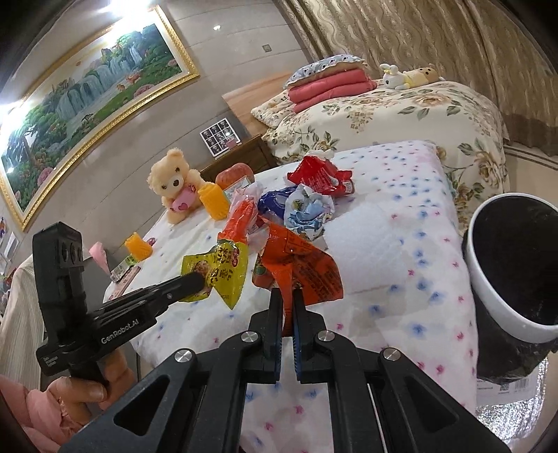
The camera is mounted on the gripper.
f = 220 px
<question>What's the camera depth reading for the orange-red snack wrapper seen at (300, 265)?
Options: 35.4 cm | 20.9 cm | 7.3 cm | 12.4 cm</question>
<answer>12.4 cm</answer>
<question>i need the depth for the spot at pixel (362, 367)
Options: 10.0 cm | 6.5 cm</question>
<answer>6.5 cm</answer>
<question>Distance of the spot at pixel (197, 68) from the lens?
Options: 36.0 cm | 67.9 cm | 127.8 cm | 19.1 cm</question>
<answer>127.8 cm</answer>
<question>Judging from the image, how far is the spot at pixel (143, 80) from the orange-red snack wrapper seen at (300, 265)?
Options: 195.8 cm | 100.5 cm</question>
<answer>195.8 cm</answer>
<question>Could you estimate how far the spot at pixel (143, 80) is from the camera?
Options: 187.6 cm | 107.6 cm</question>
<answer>107.6 cm</answer>
